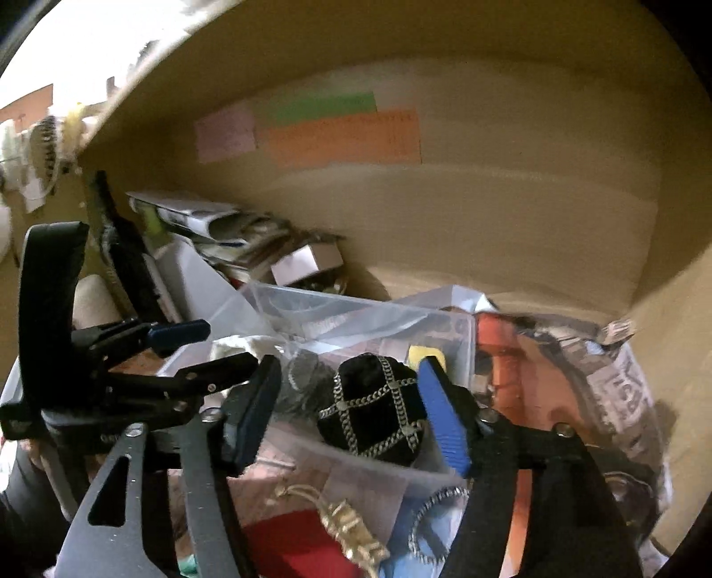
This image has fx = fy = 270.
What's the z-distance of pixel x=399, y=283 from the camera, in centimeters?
Approx. 35.3 centimeters
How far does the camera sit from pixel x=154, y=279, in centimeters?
Approx. 27.7 centimeters
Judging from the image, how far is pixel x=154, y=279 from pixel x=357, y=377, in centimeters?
Approx. 27.1 centimeters
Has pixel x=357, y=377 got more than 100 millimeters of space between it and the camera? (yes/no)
Yes
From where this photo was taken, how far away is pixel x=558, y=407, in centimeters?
Approx. 19.3 centimeters
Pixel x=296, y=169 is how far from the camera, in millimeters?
Approx. 320 millimeters
